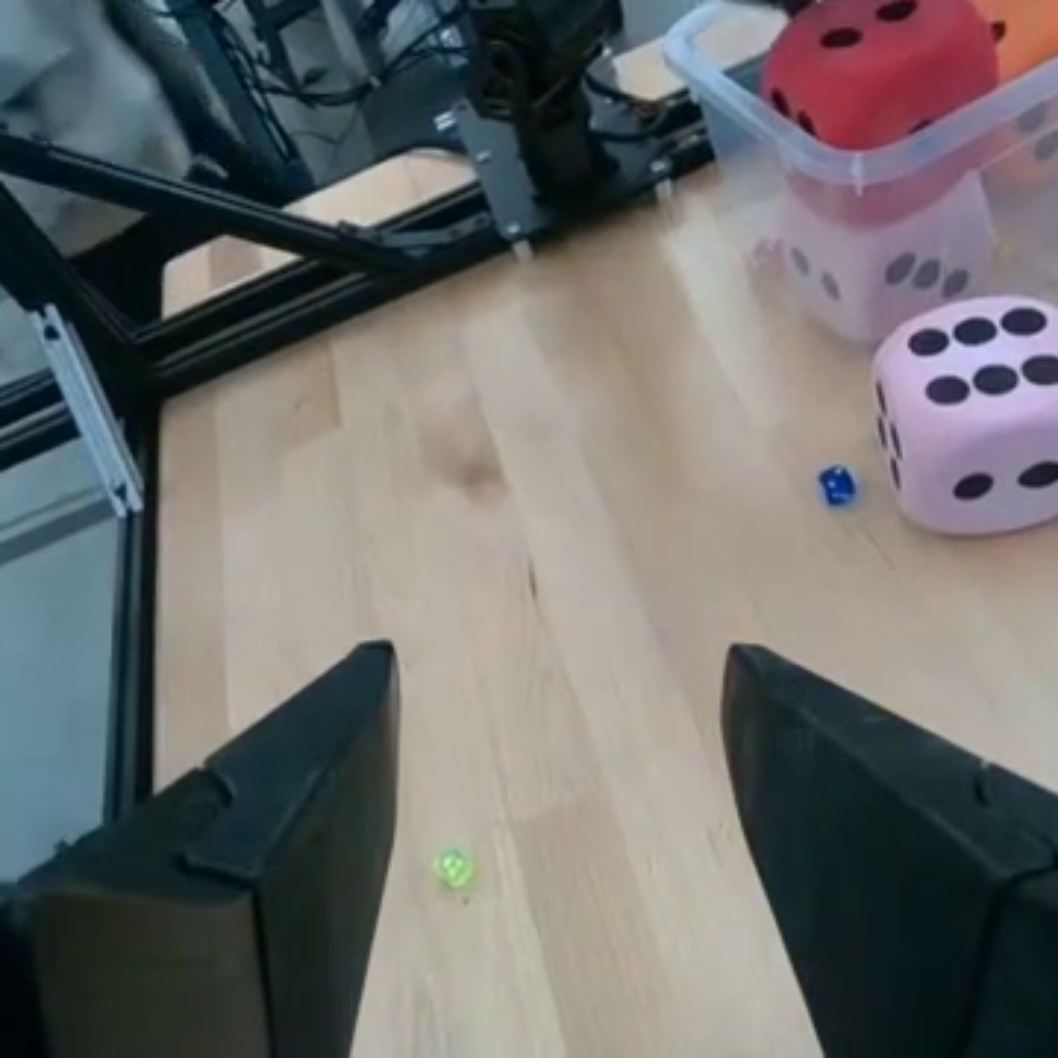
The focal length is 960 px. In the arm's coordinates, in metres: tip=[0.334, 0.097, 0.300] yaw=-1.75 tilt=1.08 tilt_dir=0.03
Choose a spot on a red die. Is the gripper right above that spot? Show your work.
Red die: at (877, 63)
Spot straight below the gripper: below the image
Offset right in the image ≈ 0.113 m
Offset up in the image ≈ 0.356 m
Image right, in the arm's axes = (cos(yaw), sin(yaw)) = (cos(-1.75), sin(-1.75)) = (-0.178, -0.984)
Image up, in the arm's axes = (-sin(yaw), cos(yaw)) = (0.984, -0.178)
Move = offset right · image right + offset up · image up = 0.113 · (-0.178, -0.984) + 0.356 · (0.984, -0.178) = (0.330, -0.175) m
New position = tip + move = (0.334, 0.097) + (0.330, -0.175) = (0.664, -0.078) m
Distance to move = √(0.330² + (-0.175)²) = 0.374 m
Lined up (within 0.02 m)? 0.374 ≥ 0.02, so no
